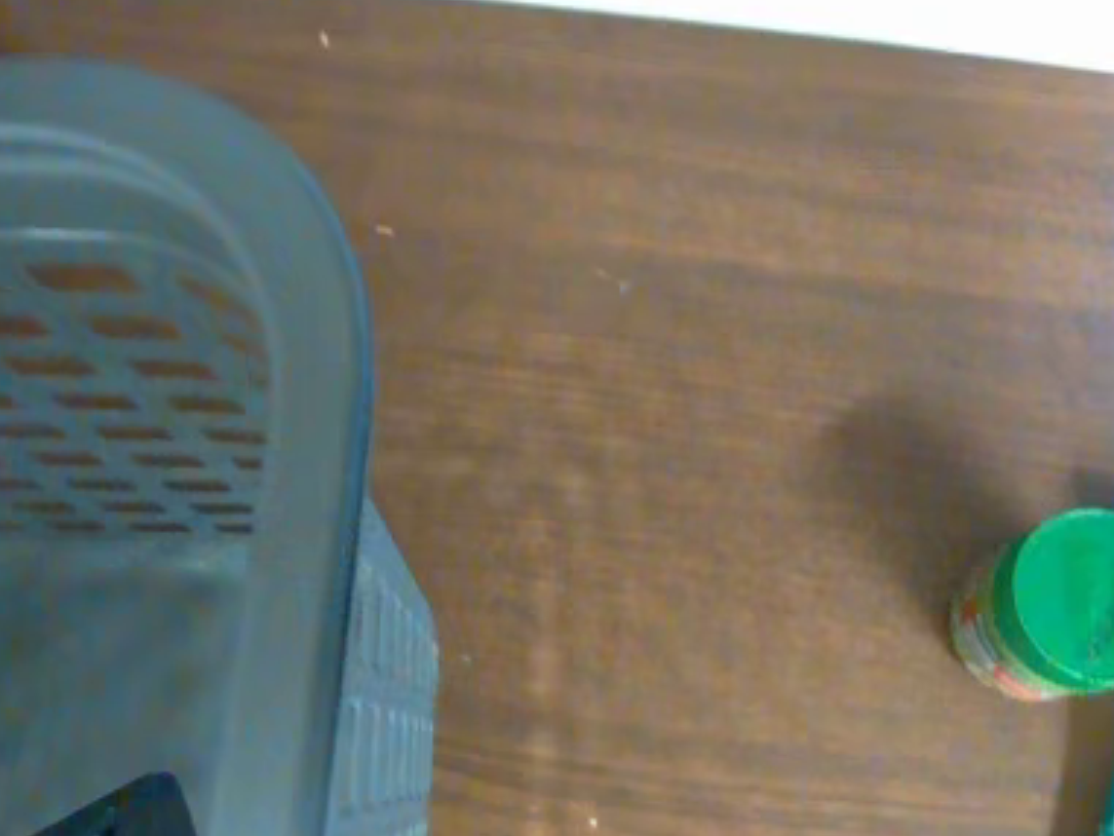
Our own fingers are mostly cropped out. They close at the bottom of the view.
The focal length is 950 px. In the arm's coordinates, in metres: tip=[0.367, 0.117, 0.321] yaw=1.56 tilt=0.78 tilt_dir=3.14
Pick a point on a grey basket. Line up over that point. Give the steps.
Grey basket: at (77, 591)
Where the gripper would land: (669, 808)
Offset right in the image ~ -0.261 m
Offset up in the image ~ 0.086 m
Image right, in the arm's axes = (cos(yaw), sin(yaw)) = (cos(1.56), sin(1.56)) = (0.011, 1.000)
Image up, in the arm's axes = (-sin(yaw), cos(yaw)) = (-1.000, 0.011)
Move = offset right * image right + offset up * image up = -0.261 * (0.011, 1.000) + 0.086 * (-1.000, 0.011) = (-0.089, -0.260) m
Goal = tip + move = (0.367, 0.117) + (-0.089, -0.260) = (0.278, -0.143) m
Distance to move = sqrt((-0.089)**2 + (-0.260)**2) = 0.275 m
Already lined up (within 0.02 m)? 0.275 >= 0.02, so no
